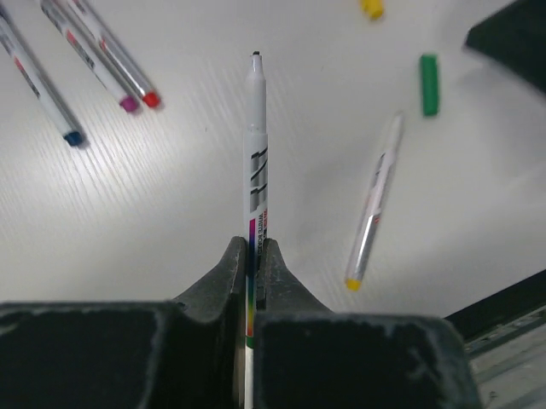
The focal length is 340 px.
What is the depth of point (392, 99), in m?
0.239
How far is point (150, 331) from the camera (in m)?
0.033
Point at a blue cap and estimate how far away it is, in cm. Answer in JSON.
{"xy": [74, 138], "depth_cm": 22.2}
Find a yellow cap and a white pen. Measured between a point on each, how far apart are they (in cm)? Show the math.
Yellow cap: pixel (353, 285), depth ≈ 22.9 cm
White pen: pixel (384, 174), depth ≈ 23.1 cm
Difference in the image plane ≈ 7.9 cm
Depth difference = 23.1 - 22.9 = 0.2 cm
Total distance = sqrt(difference in the image plane^2 + depth difference^2) = sqrt(7.9^2 + 0.2^2) = 7.9 cm
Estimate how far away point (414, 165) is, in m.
0.240
